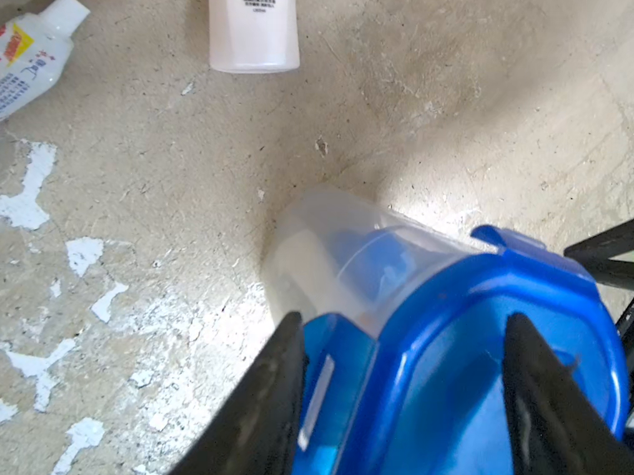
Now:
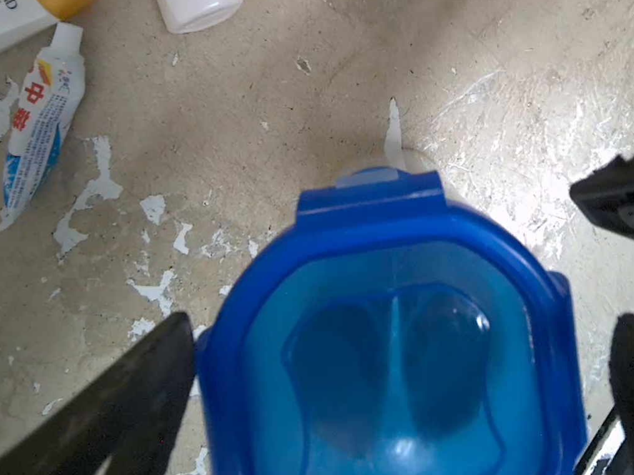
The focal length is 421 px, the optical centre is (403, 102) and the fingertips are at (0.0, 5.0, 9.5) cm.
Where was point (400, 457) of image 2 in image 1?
out of view
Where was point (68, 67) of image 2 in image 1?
[54, 51]
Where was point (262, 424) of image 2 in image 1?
out of view
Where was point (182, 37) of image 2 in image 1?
[207, 70]
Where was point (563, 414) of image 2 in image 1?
out of view
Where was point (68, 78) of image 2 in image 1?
[44, 63]
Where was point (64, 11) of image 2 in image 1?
out of view
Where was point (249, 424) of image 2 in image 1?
out of view
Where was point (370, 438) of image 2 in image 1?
out of view
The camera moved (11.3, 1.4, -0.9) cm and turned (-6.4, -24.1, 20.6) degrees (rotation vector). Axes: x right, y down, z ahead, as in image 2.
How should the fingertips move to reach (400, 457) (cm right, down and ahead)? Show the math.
In image 1: out of view, so can't triangulate
Depth by eye: about 9.7 cm
Right of the camera: about -0.1 cm
Down from the camera: about 7.7 cm
Offset = (right, down, depth) - fingertips = (-0.1, 7.7, 9.7) - (0.0, 5.0, 9.5) = (-0.1, 2.7, 0.2) cm
Would the fingertips close on that exact spot? no
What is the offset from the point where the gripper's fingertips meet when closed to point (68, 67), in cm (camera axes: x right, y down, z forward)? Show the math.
In image 1: (54, 51)
Lens distortion: small
Corrected for the turn = (54, 51) rotated by (6.4, 24.1, -20.6) degrees = (278, 92)
Parallax in x = 278 - 68 = 210 px
Pixels from centre = 278 - 403 = -125 px
Depth = (focal length * move right - pixels from centre * move ahead) / parallax = (421 * 11.3 - (-125) * (-0.9)) / 210 = (4757.3 - 112.5) / 210 = 4644.8 / 210 = 22.1 cm
Right of the camera = (x - centre x) * depth / focal length = (68 - 403) * 22.1 / 421 = -17.6 cm
Down from the camera = (y - centre y) * depth / focal length = (67 - 102) * 22.1 / 421 = -1.8 cm
Offset = (right, down, depth) - fingertips = (-17.6, -1.8, 22.1) - (0.0, 5.0, 9.5) = (-17.6, -6.8, 12.6) cm
Would the fingertips close on that exact spot? no
